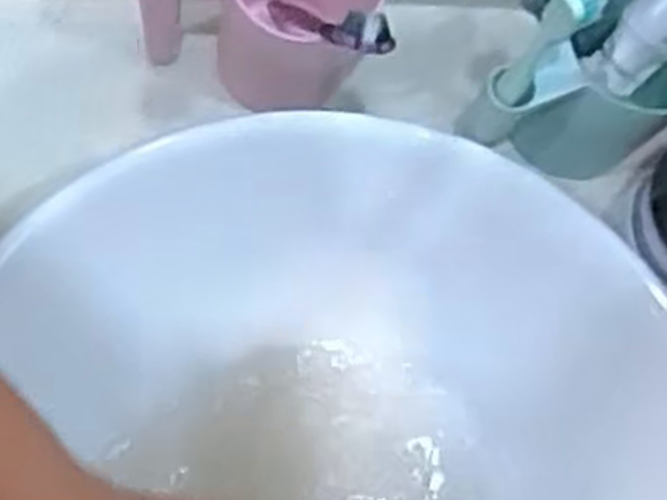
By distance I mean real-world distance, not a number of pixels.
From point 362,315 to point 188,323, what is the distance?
88 millimetres

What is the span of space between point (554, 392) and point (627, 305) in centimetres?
5.7

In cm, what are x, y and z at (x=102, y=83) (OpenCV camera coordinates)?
(-12.6, -9.1, 58.8)

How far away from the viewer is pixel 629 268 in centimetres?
53.1

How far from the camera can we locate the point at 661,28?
52.4 cm

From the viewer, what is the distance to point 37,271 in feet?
1.67

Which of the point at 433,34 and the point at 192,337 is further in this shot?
the point at 433,34

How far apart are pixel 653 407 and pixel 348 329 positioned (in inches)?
5.82

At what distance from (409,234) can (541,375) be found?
97mm

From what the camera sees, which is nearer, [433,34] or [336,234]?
[336,234]

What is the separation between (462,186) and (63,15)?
23.9cm

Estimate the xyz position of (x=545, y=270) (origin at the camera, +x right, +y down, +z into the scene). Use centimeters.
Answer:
(9.8, 1.0, 53.9)

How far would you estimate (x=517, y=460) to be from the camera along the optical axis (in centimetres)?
57.0

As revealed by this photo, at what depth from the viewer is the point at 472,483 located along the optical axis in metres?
0.58

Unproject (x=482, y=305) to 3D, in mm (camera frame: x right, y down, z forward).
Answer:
(71, 27, 552)

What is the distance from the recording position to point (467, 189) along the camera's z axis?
53.2 centimetres

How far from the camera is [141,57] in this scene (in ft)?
1.95

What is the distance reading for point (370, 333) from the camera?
568mm

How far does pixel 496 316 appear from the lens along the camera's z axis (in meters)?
0.55

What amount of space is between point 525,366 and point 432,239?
8.1cm
